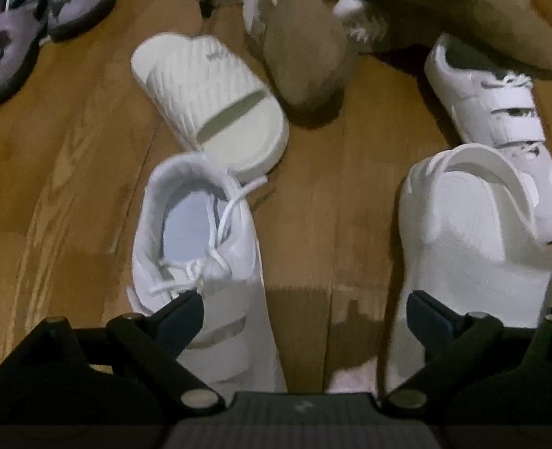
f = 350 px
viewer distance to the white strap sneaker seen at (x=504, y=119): 24.5 centimeters
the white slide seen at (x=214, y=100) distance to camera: 28.2 centimeters
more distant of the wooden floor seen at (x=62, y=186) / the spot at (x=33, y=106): the spot at (x=33, y=106)
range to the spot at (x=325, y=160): 30.9 centimeters
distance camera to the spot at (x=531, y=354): 6.5 centimeters
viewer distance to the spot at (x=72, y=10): 42.9 centimeters
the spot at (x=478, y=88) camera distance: 25.3 centimeters
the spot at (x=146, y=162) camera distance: 31.9 centimeters
